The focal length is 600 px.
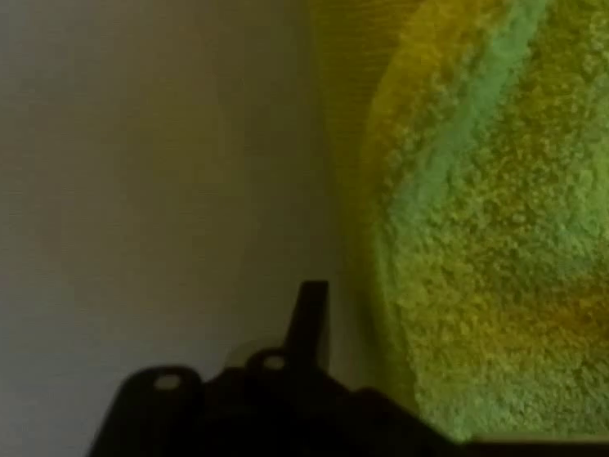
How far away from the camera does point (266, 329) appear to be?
17.8cm

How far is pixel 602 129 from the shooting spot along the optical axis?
0.134 metres

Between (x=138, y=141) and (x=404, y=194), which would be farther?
(x=138, y=141)

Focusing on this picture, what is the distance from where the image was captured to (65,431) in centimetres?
18.9

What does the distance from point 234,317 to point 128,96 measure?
0.219ft

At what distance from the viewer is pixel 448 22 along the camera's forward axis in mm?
120

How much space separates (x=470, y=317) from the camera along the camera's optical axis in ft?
0.483

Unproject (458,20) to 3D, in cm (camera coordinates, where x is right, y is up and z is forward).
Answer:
(3.1, 4.3, 11.9)

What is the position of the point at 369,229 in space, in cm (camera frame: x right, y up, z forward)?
(1.5, 0.0, 13.5)

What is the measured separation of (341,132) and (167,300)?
7.1cm

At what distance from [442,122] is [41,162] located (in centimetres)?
10.5

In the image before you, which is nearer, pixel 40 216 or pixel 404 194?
pixel 404 194

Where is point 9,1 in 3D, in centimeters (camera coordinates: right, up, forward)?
(-7.0, 5.5, 15.4)

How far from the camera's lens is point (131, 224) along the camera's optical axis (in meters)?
0.169

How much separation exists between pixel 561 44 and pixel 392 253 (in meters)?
0.060

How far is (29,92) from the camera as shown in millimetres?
160

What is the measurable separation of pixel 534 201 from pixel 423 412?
59 millimetres

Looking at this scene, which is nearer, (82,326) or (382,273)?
(382,273)

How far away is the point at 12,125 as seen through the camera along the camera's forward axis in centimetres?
16.3

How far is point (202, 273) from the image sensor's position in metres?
0.173

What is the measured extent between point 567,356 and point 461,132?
69 mm
